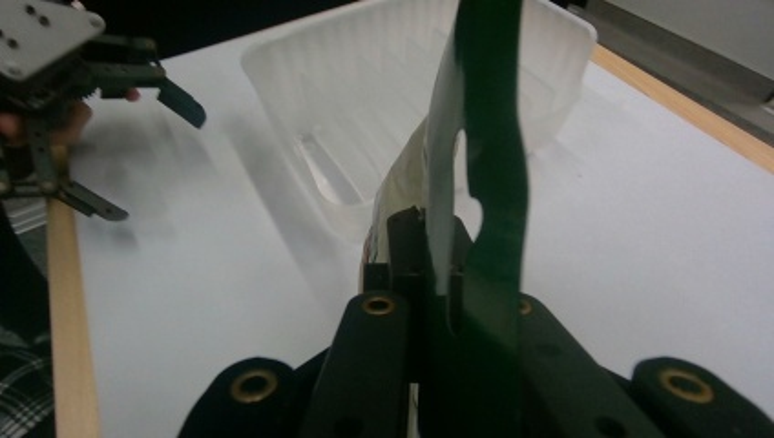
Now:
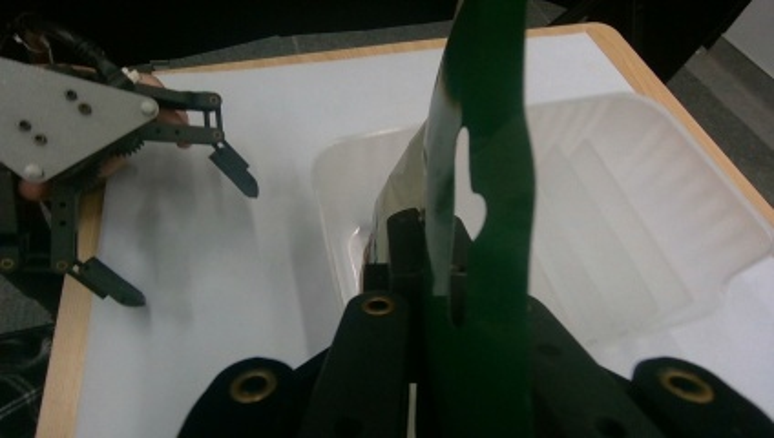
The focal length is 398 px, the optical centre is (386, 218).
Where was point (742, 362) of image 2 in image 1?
[625, 151]
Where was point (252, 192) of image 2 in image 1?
[200, 117]
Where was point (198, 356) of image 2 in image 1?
[185, 257]
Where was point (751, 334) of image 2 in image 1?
[627, 133]
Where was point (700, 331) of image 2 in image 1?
[590, 140]
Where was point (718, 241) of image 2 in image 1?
[569, 52]
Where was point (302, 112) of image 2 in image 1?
[232, 74]
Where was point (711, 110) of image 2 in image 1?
hidden
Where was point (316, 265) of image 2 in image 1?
[272, 171]
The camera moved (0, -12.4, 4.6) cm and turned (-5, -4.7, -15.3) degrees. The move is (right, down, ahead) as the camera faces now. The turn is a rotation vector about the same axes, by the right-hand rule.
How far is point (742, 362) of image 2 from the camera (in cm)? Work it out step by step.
Same point in image 1: (625, 151)
Lens distortion: small
Without the rotation = (625, 151) rotated by (5, 4.7, 15.3) degrees = (690, 185)
Parallax in y = 185 - 362 = -177 px
Pixels from centre = 185 - 218 = -33 px
Depth = (focal length * move down - pixels from centre * move ahead) / parallax = (398 * (-12.4) - (-33) * 4.6) / (-177) = (-4935.2 - (-151.8)) / (-177) = -4783.4 / (-177) = 27.0 cm
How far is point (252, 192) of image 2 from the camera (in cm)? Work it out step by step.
Same point in image 1: (200, 117)
Lens distortion: small
Without the rotation = (200, 117) rotated by (5, 4.7, 15.3) degrees = (270, 42)
Parallax in y = 42 - 192 = -150 px
Pixels from centre = 42 - 218 = -176 px
Depth = (focal length * move down - pixels from centre * move ahead) / parallax = (398 * (-12.4) - (-176) * 4.6) / (-150) = (-4935.2 - (-809.6)) / (-150) = -4125.6 / (-150) = 27.5 cm
